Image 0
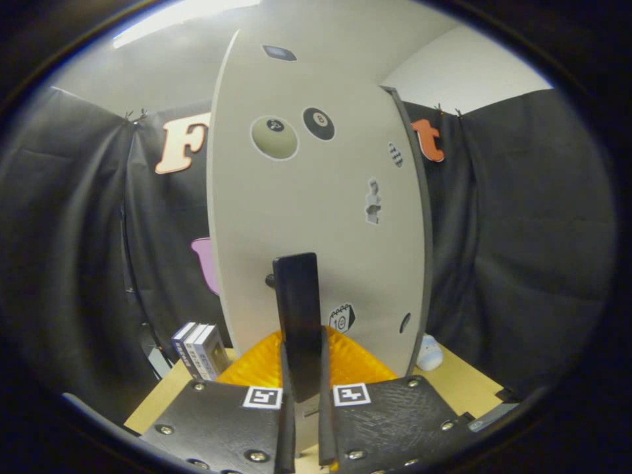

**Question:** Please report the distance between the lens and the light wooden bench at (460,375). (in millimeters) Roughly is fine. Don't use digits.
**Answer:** Four hundred sixty-seven millimetres.

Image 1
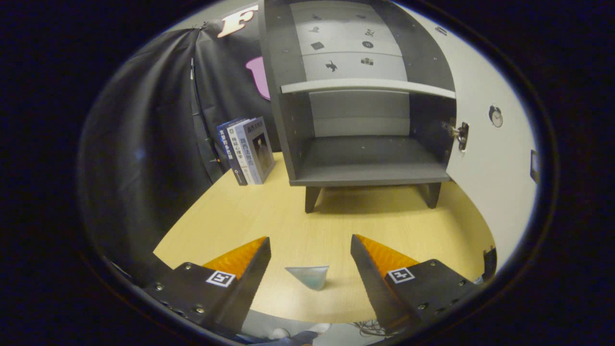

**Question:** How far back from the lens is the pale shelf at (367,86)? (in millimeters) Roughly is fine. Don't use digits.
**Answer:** Two hundred four millimetres.

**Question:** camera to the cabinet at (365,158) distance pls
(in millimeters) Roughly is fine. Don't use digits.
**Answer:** Three hundred sixty-one millimetres.

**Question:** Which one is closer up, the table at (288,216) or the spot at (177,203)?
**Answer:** The table at (288,216).

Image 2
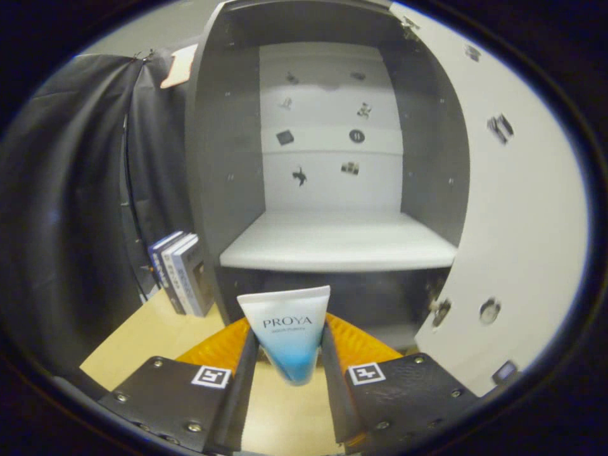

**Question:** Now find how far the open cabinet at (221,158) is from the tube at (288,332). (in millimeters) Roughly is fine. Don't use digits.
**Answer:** Two hundred seventy-one millimetres.

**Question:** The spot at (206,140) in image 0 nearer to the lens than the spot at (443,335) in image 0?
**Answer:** Yes.

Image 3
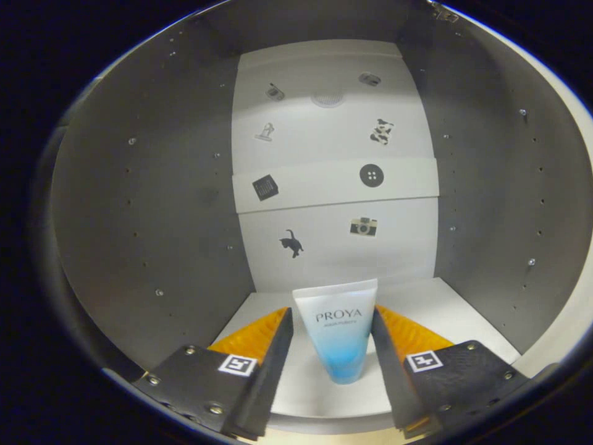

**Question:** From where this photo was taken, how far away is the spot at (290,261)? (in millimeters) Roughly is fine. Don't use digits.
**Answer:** Three hundred forty-two millimetres.

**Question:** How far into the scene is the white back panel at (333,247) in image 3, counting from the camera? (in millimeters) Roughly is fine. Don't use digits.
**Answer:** Three hundred twenty-four millimetres.

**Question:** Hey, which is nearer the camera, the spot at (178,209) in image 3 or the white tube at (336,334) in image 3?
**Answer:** The white tube at (336,334) in image 3.

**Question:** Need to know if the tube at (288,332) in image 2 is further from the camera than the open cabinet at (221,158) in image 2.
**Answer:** No.

